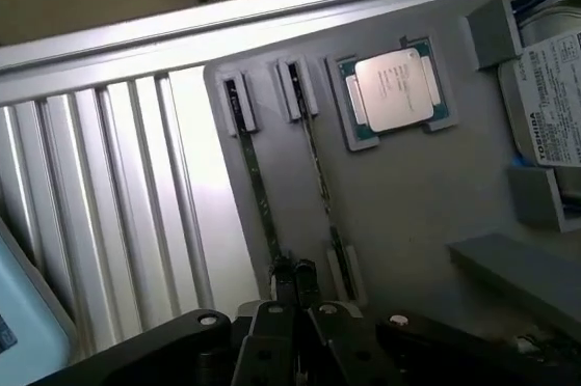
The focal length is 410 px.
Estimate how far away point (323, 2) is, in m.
0.251
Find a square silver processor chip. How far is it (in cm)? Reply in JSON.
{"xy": [391, 90], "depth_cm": 22.9}
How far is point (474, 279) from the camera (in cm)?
24.1
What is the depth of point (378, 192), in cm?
24.3
